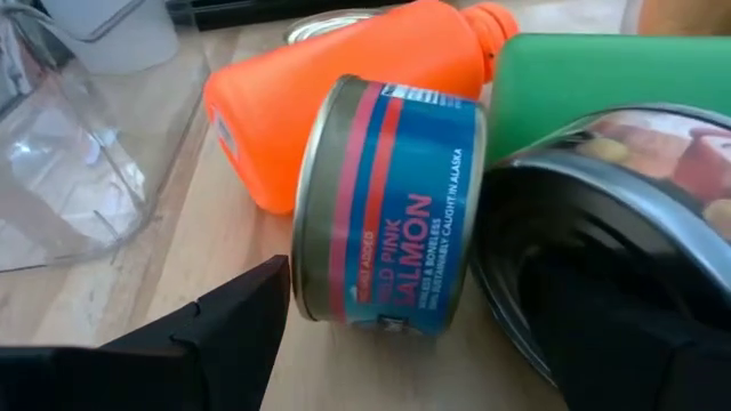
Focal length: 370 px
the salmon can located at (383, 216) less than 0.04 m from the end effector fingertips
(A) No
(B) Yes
B

